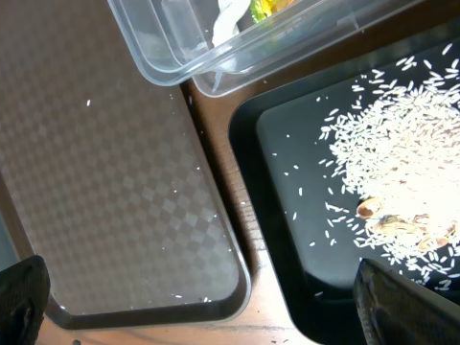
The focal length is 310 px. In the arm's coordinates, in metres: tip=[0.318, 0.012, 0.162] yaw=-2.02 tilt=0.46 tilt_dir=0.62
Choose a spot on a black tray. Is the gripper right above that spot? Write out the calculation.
Black tray: at (278, 120)
Spot straight below the gripper: (284, 175)
Gap right in the image: about -0.006 m
Gap up in the image: about 0.043 m
Image right, in the arm's axes = (cos(yaw), sin(yaw)) = (cos(-2.02), sin(-2.02)) = (-0.434, -0.901)
Image up, in the arm's axes = (-sin(yaw), cos(yaw)) = (0.901, -0.434)
Move = gap right * image right + gap up * image up = -0.006 * (-0.434, -0.901) + 0.043 * (0.901, -0.434) = (0.041, -0.013) m
New position = tip + move = (0.318, 0.012) + (0.041, -0.013) = (0.359, -0.001) m
Length of the move = sqrt(0.041^2 + (-0.013)^2) = 0.043 m
Lined up (within 0.02 m)? 0.043 >= 0.02, so no
